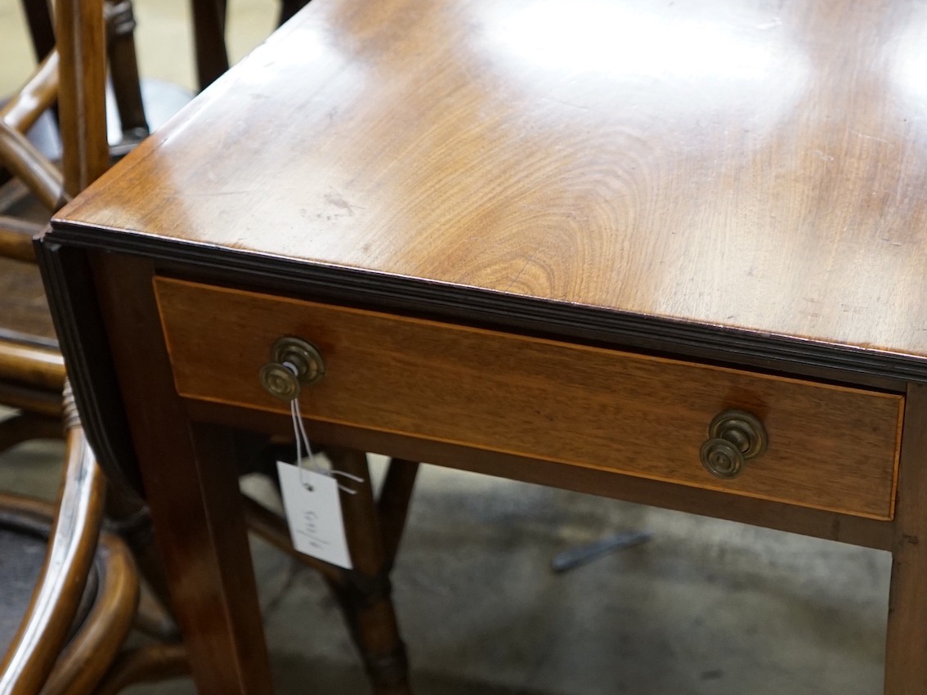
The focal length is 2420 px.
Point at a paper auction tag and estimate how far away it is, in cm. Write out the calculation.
Location: (314, 514)
Opposite edges: (293, 464), (347, 570)
Span in pixels = sqrt((347 - 293)**2 + (570 - 464)**2) = 119 px
Actual span ~ 8.0 cm
Distance = focal length * actual span / span in pixels = 2420 * 8.0 / 119 = 162.7 cm
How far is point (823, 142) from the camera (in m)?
1.577
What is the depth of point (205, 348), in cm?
154.1
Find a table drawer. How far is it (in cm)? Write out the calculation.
Location: (541, 395)
Opposite edges: (168, 329), (894, 460)
Span in pixels = sqrt((894 - 168)**2 + (460 - 329)**2) = 738 px
Actual span ~ 45.4 cm
Distance = focal length * actual span / span in pixels = 2420 * 45.4 / 738 = 148.9 cm
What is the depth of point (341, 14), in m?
1.743
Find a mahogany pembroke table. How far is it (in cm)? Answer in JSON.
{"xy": [649, 236], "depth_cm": 149.2}
